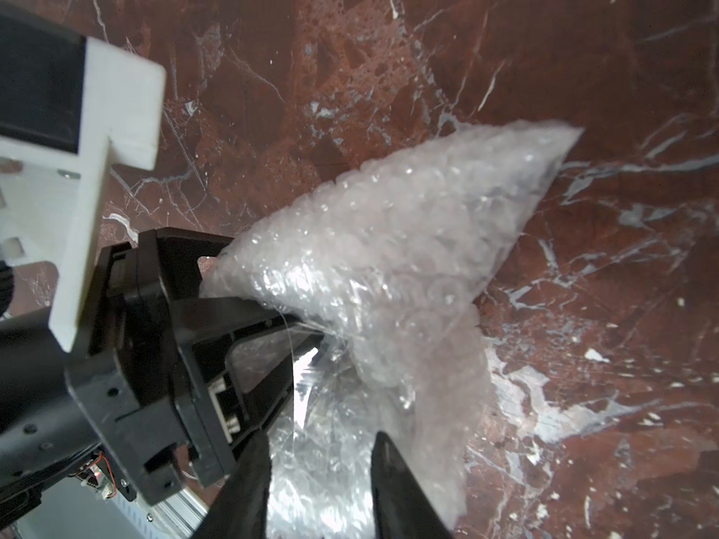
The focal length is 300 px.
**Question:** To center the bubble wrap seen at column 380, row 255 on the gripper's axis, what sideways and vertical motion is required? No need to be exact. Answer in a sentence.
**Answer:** Before approaching the bubble wrap seen at column 380, row 255, the arm must first move 2cm right and 5cm up.

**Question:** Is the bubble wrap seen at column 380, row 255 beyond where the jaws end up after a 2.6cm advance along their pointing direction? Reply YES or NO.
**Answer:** NO

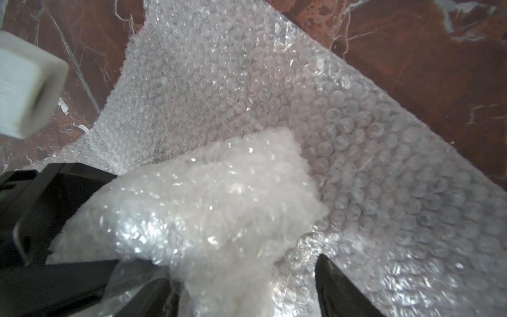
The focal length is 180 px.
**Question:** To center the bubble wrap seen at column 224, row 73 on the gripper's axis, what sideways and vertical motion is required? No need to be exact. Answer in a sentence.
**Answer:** Before approaching the bubble wrap seen at column 224, row 73, the arm must first move 2cm left and 8cm up.

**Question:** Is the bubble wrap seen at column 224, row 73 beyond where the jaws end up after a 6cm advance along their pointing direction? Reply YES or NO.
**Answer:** YES

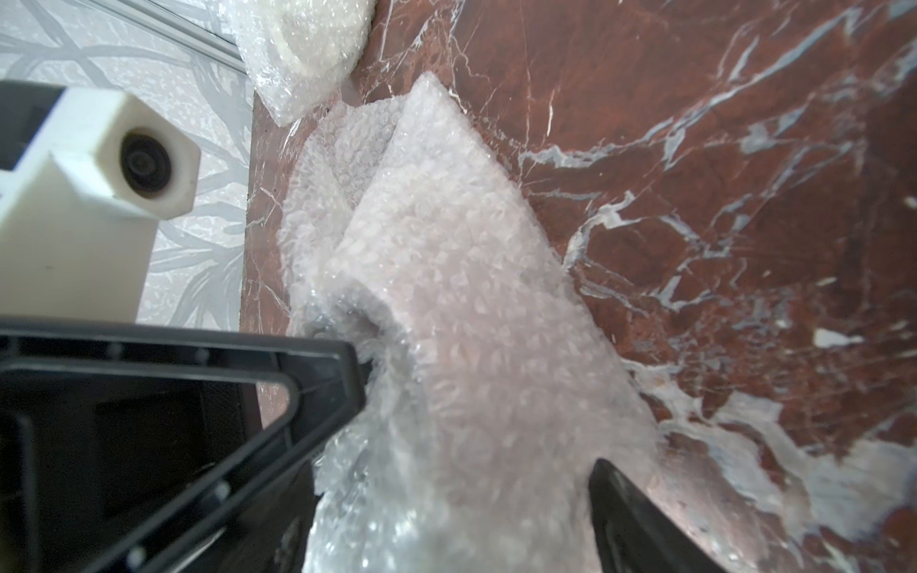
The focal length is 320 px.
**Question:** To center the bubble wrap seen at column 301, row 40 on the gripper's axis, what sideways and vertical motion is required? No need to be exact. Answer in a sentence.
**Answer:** Before approaching the bubble wrap seen at column 301, row 40, the arm must first move 12cm left and 14cm up.

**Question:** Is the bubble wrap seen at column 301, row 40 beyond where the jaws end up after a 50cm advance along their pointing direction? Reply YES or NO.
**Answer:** NO

